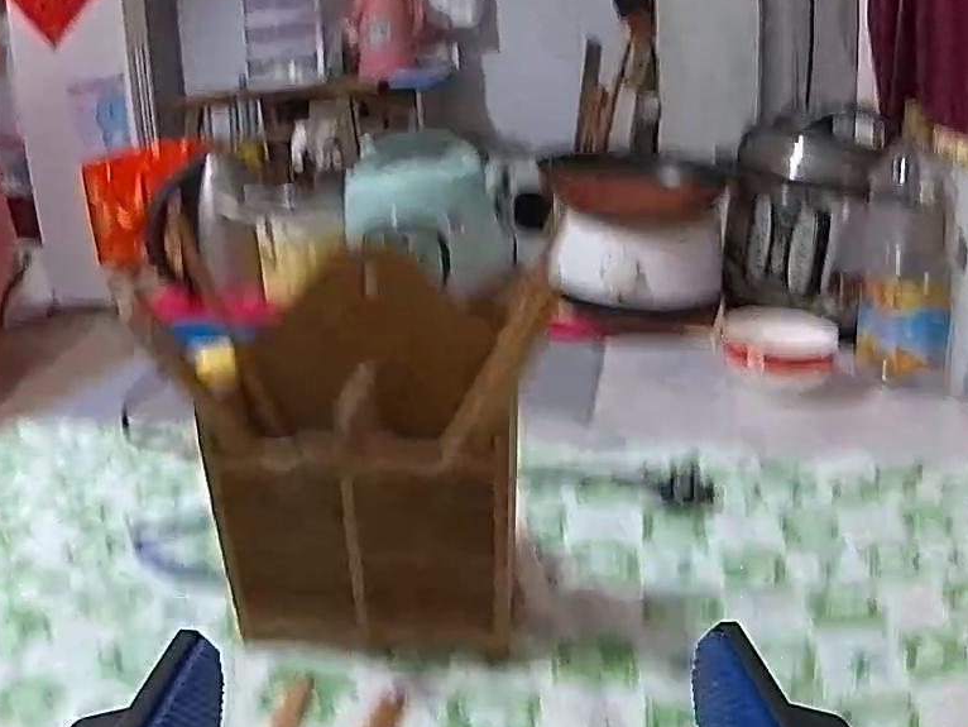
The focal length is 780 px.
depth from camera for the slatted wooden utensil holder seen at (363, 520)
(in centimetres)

35.8

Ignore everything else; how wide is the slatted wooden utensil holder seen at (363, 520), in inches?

5.8

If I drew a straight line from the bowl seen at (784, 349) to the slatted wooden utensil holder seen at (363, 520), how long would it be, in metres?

0.501

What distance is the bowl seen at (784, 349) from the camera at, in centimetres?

69.1

